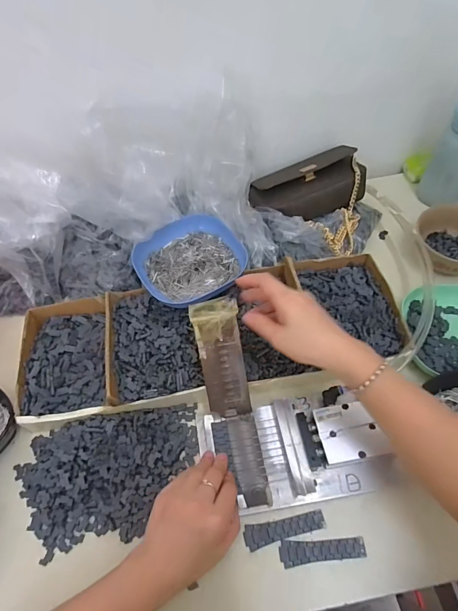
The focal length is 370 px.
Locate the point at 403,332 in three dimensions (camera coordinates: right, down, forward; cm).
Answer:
(21.3, 3.5, 44.8)

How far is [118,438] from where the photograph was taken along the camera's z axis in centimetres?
41.3

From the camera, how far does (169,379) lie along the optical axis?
436 millimetres

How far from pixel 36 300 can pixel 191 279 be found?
0.23 meters

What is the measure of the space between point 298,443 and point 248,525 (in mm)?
101

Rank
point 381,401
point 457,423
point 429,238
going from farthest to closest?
1. point 429,238
2. point 381,401
3. point 457,423

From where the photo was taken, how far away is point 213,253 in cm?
52.3

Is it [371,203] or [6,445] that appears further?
[371,203]

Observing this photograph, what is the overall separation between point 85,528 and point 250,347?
274 millimetres

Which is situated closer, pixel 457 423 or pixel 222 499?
pixel 457 423

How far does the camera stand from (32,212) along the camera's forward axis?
1.493 ft

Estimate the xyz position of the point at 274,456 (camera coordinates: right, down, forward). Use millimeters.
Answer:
(51, 171, 401)

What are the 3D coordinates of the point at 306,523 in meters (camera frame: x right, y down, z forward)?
(0.082, 0.230, 0.368)

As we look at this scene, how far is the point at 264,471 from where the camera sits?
0.39 metres

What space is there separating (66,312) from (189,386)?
22.2 centimetres

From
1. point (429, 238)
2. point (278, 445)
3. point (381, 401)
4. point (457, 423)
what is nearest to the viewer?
point (457, 423)

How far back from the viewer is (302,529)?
0.36m

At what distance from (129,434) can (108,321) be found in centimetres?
14.4

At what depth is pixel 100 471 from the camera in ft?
1.28

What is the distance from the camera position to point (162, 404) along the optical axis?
0.44 meters

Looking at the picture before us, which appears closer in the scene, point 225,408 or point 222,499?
point 222,499

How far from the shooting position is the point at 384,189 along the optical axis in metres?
0.68

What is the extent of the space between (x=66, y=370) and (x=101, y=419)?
0.09 m
